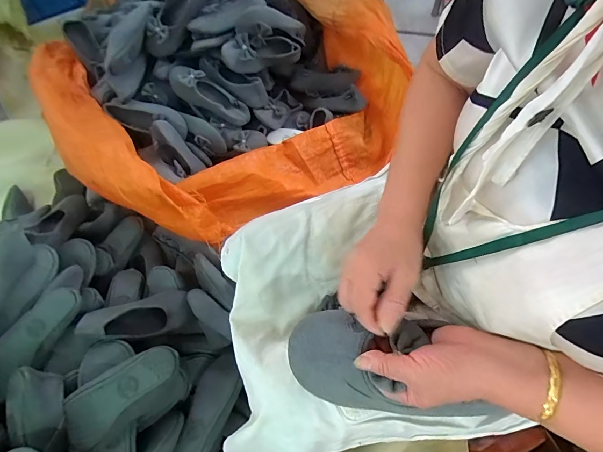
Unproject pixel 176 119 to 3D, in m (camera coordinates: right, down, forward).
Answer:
(-0.358, -0.305, 0.972)

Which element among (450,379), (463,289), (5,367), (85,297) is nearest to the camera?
(450,379)

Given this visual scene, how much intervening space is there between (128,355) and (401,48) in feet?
3.30

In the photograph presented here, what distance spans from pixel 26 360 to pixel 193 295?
315mm

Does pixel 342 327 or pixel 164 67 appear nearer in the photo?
pixel 342 327

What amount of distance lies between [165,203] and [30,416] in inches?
16.95

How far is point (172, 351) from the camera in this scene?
2.048ft

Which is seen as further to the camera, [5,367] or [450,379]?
[5,367]

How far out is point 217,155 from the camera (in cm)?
101.2

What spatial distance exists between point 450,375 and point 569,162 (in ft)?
0.64

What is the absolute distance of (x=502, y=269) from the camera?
0.871 feet

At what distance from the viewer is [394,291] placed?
331 mm

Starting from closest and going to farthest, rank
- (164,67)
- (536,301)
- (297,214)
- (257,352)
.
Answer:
(536,301)
(257,352)
(297,214)
(164,67)

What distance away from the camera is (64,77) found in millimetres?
1122

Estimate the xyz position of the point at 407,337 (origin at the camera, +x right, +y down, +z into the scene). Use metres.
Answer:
(0.111, 0.117, 0.357)

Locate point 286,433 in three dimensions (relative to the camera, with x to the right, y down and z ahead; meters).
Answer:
(-0.017, 0.240, 0.393)

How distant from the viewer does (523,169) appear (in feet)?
0.78

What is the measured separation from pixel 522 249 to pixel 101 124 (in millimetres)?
999

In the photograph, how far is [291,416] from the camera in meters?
0.39

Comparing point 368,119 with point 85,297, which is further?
point 368,119

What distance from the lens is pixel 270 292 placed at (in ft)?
1.56

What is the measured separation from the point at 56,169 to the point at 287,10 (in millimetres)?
914

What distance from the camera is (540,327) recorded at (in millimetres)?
239
